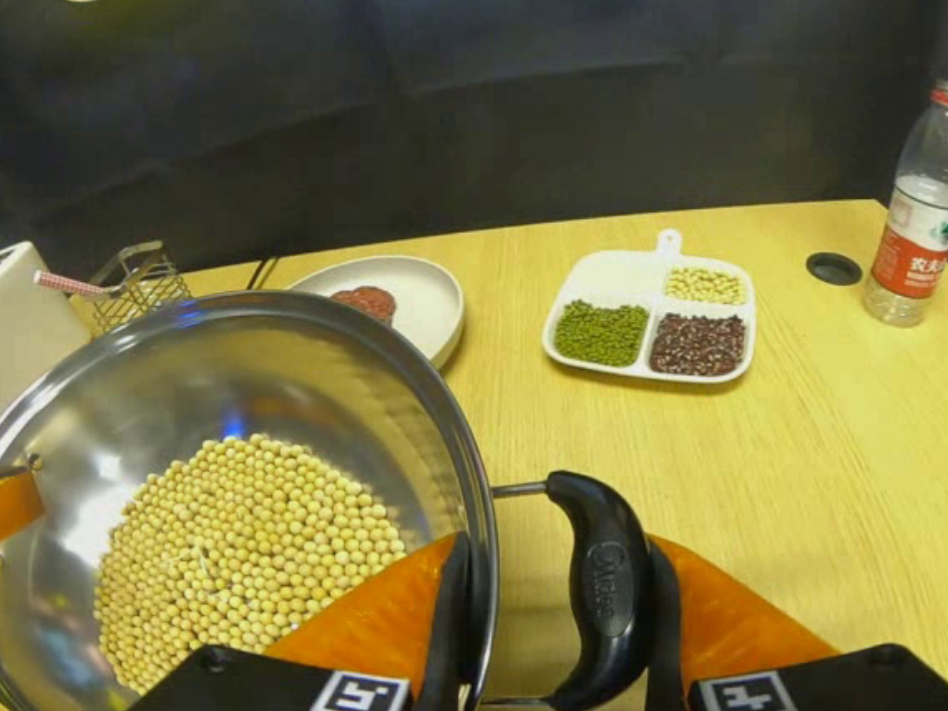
> Considering only width, is the divided bean tray at (654, 313) too wide to pass between fingers opened to 3 inches? Answer in JSON.
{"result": true}
> In this photo, with respect to the pot at (215, 387), does the divided bean tray at (654, 313) appear left or right? Answer in JSON.
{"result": "right"}
> So to get the divided bean tray at (654, 313) to the pot at (215, 387), are we moving it closer to the camera or farther from the camera? Answer in JSON.
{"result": "closer"}
